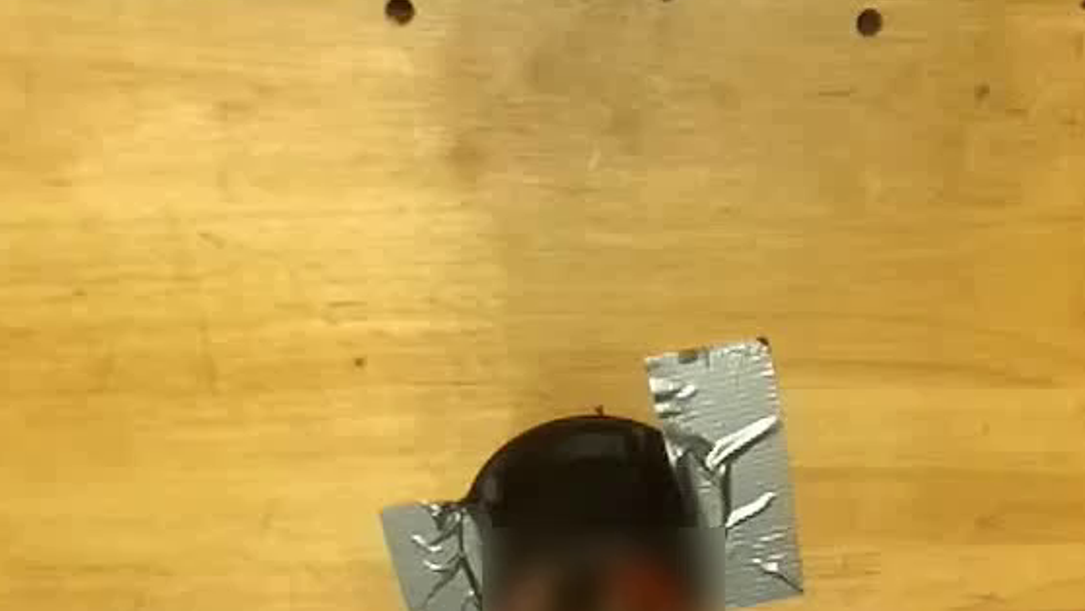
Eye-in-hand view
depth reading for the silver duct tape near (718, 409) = 567 mm
